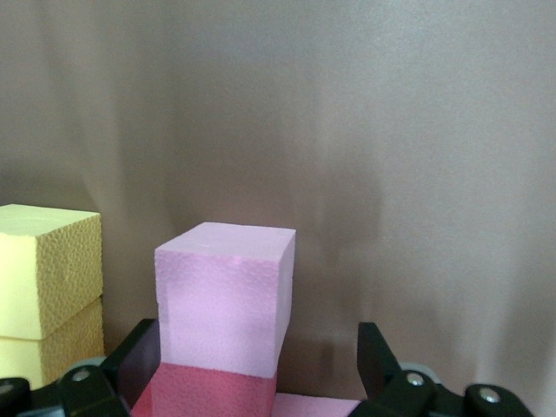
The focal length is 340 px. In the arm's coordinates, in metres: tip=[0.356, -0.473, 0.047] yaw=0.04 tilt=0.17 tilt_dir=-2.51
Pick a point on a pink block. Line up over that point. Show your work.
Pink block: at (222, 274)
Where the gripper would land: (259, 339)
Gap right in the image ~ -0.015 m
Gap up in the image ~ 0.037 m
Image right, in the arm's axes = (cos(yaw), sin(yaw)) = (cos(0.04), sin(0.04)) = (0.999, 0.040)
Image up, in the arm's axes = (-sin(yaw), cos(yaw)) = (-0.040, 0.999)
Move = gap right * image right + gap up * image up = -0.015 * (0.999, 0.040) + 0.037 * (-0.040, 0.999) = (-0.016, 0.036) m
New position = tip + move = (0.356, -0.473) + (-0.016, 0.036) = (0.340, -0.437) m
Distance to move = sqrt((-0.016)**2 + 0.036**2) = 0.039 m
Lined up before moving (within 0.02 m)? 0.039 >= 0.02, so no
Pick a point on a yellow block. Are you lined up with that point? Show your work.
Yellow block: at (50, 249)
Where the gripper would land: (259, 339)
Gap right in the image ~ -0.116 m
Gap up in the image ~ 0.041 m
Image right, in the arm's axes = (cos(yaw), sin(yaw)) = (cos(0.04), sin(0.04)) = (0.999, 0.040)
Image up, in the arm's axes = (-sin(yaw), cos(yaw)) = (-0.040, 0.999)
Move = gap right * image right + gap up * image up = -0.116 * (0.999, 0.040) + 0.041 * (-0.040, 0.999) = (-0.118, 0.036) m
New position = tip + move = (0.356, -0.473) + (-0.118, 0.036) = (0.238, -0.437) m
Distance to move = sqrt((-0.118)**2 + 0.036**2) = 0.123 m
Lined up (within 0.02 m)? 0.123 >= 0.02, so no
